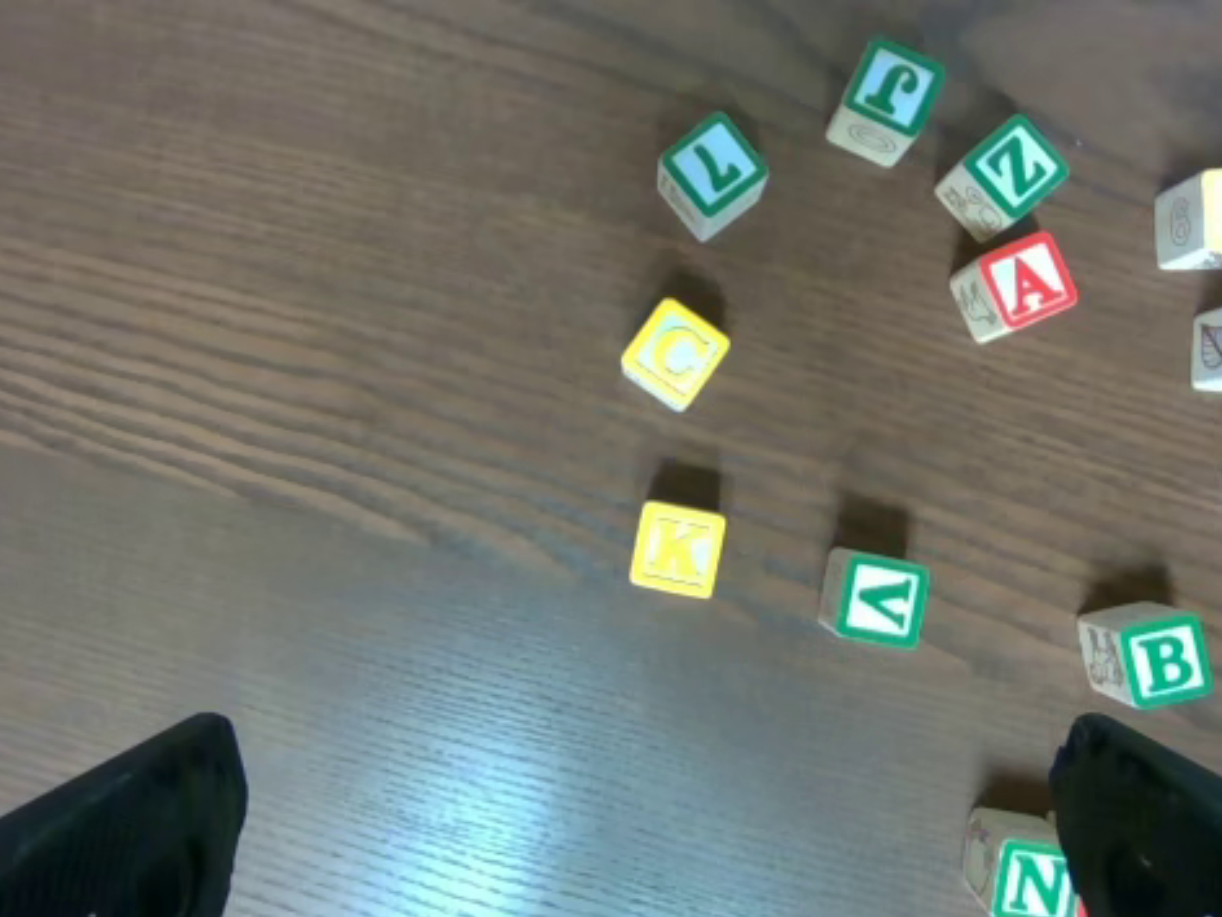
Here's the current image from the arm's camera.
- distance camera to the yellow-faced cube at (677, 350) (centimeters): 30
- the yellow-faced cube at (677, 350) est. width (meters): 0.03
